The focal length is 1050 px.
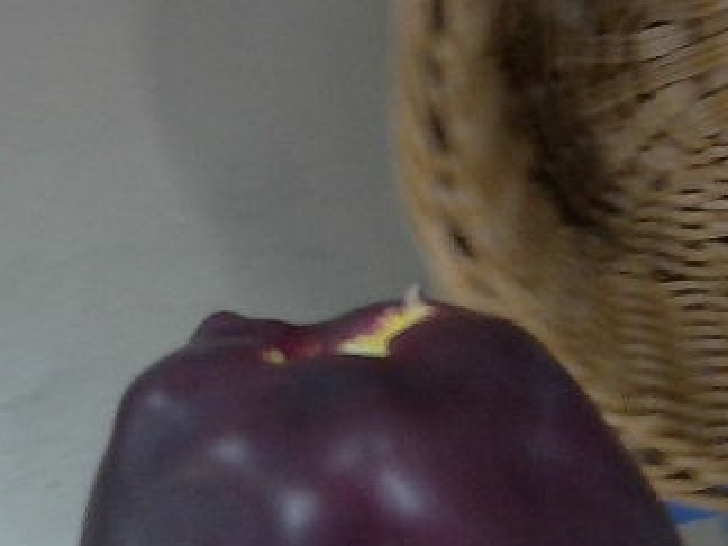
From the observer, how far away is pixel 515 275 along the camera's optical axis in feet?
0.809

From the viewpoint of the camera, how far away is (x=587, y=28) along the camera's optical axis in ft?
0.960

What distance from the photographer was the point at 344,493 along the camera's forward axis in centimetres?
13.3

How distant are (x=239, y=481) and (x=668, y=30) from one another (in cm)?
21.0

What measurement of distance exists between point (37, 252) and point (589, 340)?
160 millimetres

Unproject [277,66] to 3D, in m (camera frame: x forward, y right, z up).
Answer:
(0.297, -0.025, 0.059)

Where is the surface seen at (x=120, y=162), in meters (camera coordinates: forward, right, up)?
(0.300, -0.071, 0.032)

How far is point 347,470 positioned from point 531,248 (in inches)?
5.66

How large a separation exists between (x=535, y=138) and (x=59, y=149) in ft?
0.450

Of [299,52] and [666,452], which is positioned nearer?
[666,452]

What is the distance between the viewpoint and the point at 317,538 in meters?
0.131

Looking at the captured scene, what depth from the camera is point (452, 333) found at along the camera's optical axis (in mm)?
151

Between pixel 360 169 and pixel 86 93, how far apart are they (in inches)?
3.24

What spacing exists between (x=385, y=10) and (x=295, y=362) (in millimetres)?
171

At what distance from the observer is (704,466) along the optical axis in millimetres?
258

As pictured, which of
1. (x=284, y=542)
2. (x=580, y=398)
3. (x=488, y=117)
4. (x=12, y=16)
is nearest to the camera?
(x=284, y=542)

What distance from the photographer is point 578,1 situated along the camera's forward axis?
11.46 inches

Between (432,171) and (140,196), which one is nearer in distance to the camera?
(432,171)

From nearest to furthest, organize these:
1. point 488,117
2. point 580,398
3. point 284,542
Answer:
point 284,542
point 580,398
point 488,117

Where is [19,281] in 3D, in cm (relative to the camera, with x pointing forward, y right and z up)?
(30.7, -10.3, -0.3)

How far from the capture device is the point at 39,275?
30.7 cm

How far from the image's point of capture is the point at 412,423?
138 millimetres

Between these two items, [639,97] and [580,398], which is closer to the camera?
[580,398]
